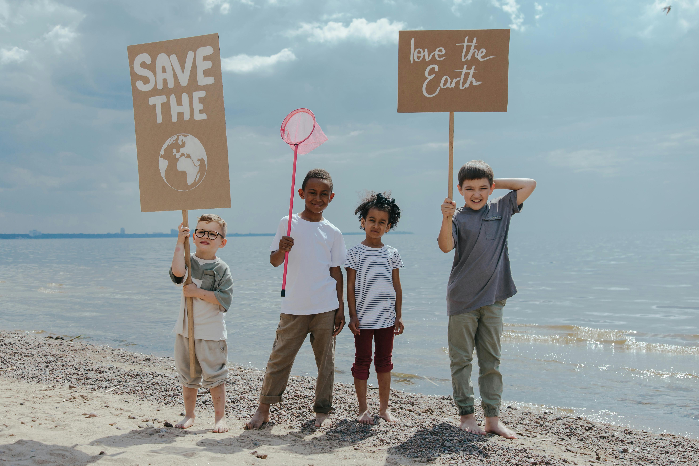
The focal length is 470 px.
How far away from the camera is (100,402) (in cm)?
468

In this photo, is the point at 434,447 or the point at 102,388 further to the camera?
the point at 102,388

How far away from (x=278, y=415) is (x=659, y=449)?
3336mm

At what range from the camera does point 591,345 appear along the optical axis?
29.3ft

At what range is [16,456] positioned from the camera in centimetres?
302

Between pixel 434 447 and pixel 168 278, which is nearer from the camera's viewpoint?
pixel 434 447

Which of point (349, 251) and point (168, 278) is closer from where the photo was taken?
point (349, 251)

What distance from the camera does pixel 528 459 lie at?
3.38 meters

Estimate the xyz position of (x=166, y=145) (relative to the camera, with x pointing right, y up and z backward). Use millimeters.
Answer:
(-1592, 762, -4043)

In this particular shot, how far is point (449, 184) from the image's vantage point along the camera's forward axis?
3.96 m

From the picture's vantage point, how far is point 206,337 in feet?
12.4

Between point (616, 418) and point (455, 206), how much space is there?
3466mm

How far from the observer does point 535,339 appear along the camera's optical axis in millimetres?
9320

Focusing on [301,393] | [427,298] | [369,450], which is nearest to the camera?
[369,450]

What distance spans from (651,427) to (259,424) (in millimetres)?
4176

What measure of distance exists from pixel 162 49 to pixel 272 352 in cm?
277

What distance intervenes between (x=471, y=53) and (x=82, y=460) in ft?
14.5

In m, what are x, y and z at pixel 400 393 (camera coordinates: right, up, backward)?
(0.59, -1.86, -5.38)

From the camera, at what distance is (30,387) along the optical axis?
520 cm

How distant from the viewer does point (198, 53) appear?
4.01 metres

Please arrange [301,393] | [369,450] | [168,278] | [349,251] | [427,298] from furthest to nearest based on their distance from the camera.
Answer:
[168,278] → [427,298] → [301,393] → [349,251] → [369,450]

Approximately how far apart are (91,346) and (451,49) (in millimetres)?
7355

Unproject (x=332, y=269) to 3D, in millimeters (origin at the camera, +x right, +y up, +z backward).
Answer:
(-145, -316, -4023)
